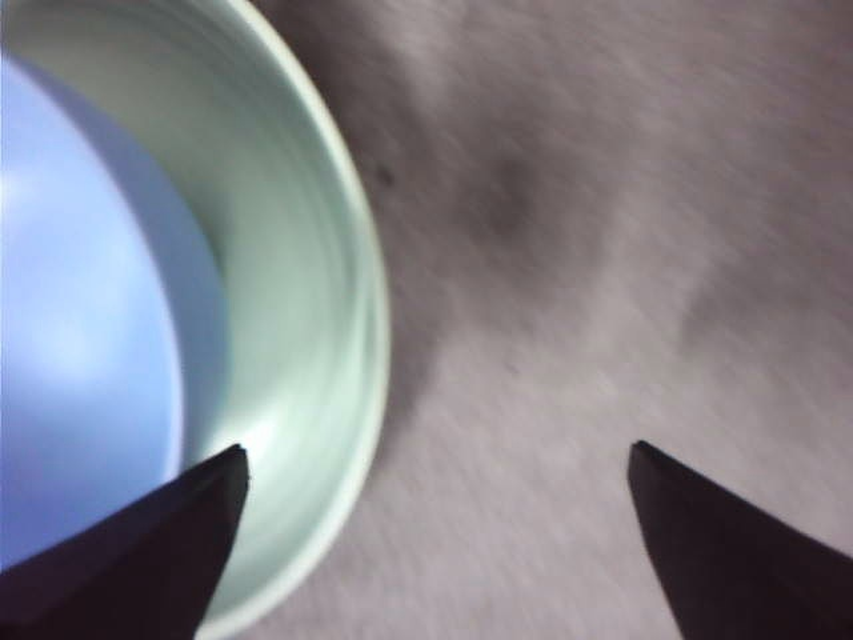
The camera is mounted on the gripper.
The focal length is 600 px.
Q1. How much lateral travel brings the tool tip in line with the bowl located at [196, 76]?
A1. Left 66 millimetres.

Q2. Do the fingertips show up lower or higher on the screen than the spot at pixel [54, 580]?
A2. Higher.

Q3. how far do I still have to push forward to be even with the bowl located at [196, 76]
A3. About 73 millimetres.

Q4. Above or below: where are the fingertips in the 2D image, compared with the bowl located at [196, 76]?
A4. Below.

